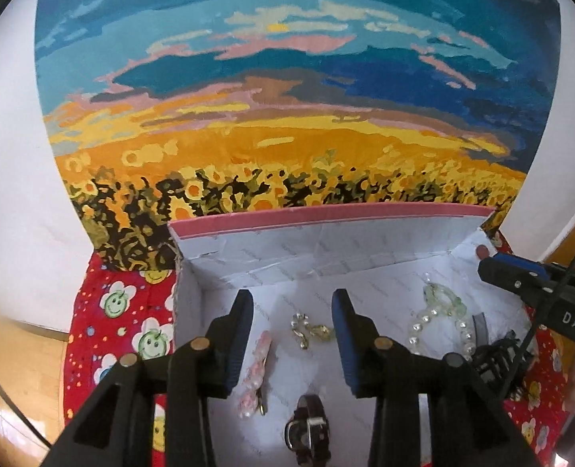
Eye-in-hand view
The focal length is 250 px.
Input: Is the distance from the camera to the watch at (x=308, y=430) smaller than the distance from the camera to the spot at pixel (x=343, y=258)? (yes/no)
Output: Yes
Input: Is the distance from the camera to the gold earring at (x=312, y=332) smaller than the distance from the camera to the spot at pixel (x=327, y=47)? (yes/no)
Output: No
Input: What's the camera depth reading for the white box at (x=254, y=275) in cm? Leave out the unit.
Output: 19.6
Input: How far does the camera sit from the spot at pixel (x=153, y=244) in cm? Leave out the unit.
Output: 18.5
Input: Compute the depth of the spot at pixel (x=137, y=245) in camera coordinates. Report lengths in cm. Leave out the unit.
Output: 18.3
